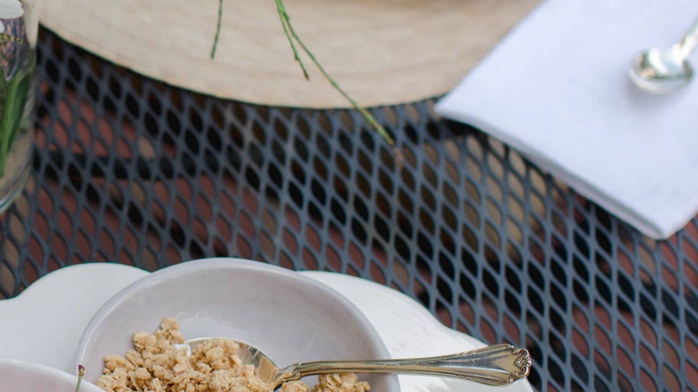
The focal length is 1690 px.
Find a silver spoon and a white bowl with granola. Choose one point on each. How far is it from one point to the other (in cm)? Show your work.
Silver spoon: pixel (456, 364), depth ≈ 71.9 cm
White bowl with granola: pixel (231, 391), depth ≈ 70.2 cm
Offset across the image ≈ 9.6 cm
Depth offset = 71.9 − 70.2 = 1.7 cm
Distance = √(offset across the image² + depth offset²) = √(9.6² + 1.7²) = 9.7 cm
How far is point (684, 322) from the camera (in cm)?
81.4
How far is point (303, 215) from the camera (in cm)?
83.5
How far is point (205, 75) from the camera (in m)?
0.870
